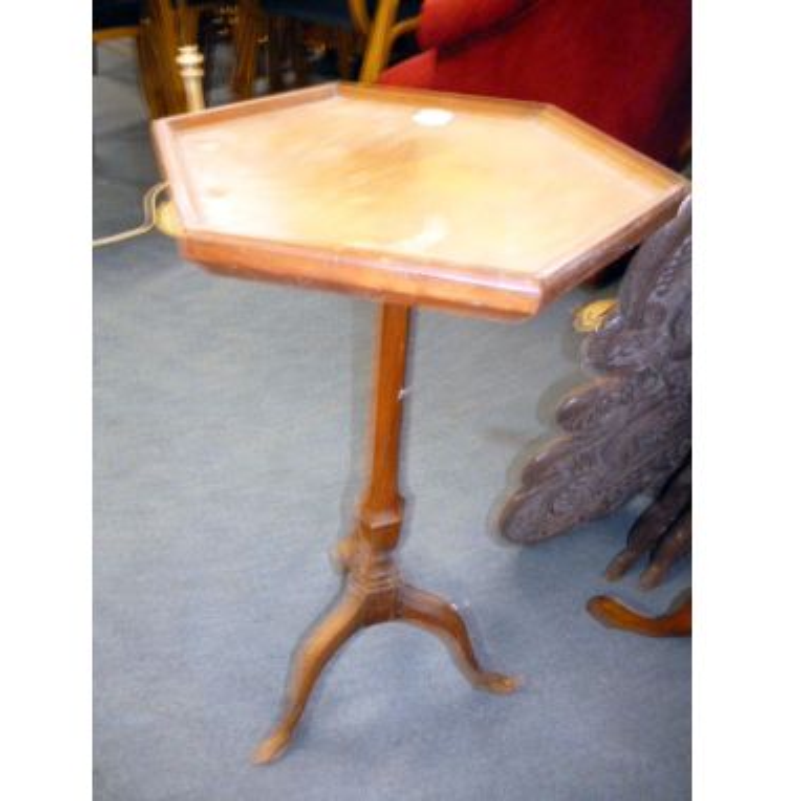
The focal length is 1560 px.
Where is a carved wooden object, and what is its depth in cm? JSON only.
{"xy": [621, 405], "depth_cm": 167.5}
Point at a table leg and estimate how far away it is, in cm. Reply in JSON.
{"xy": [378, 556], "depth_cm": 153.7}
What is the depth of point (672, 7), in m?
2.081
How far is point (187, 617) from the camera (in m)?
1.706
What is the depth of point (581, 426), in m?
1.680
